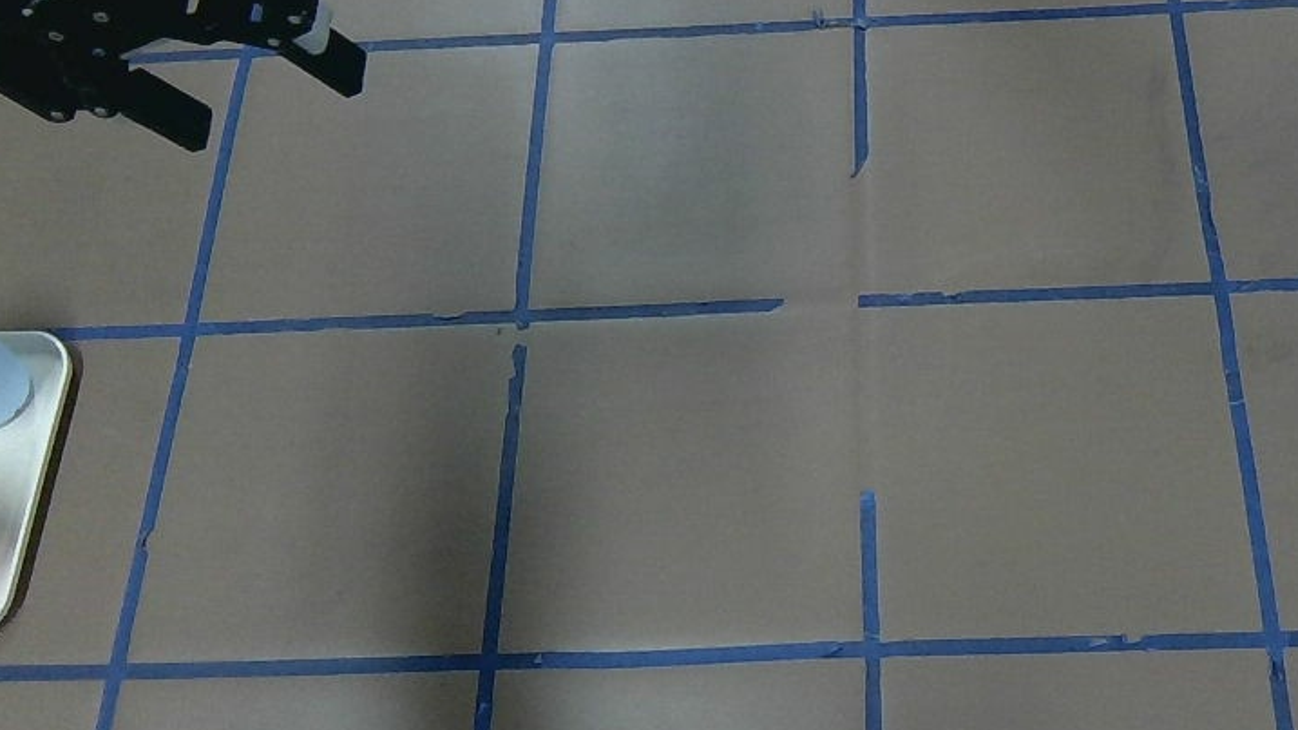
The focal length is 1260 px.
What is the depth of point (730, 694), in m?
0.78
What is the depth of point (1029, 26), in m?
0.97
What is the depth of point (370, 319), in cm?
90.1
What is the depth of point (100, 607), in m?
0.82
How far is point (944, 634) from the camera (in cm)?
78.4
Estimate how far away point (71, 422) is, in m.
0.88
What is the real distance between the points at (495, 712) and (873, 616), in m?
0.24
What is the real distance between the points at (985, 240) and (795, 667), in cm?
32.4
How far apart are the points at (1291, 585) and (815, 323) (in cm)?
35.2
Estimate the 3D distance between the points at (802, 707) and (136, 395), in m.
0.52
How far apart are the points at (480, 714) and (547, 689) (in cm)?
4.3
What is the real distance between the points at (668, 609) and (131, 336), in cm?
44.7
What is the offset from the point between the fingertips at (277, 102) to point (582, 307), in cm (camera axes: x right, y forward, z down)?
5.8, 35.7, 8.3
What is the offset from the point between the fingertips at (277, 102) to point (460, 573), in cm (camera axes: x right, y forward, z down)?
-0.5, 27.9, 25.7
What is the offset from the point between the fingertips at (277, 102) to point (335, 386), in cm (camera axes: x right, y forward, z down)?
-10.9, 33.8, 13.9
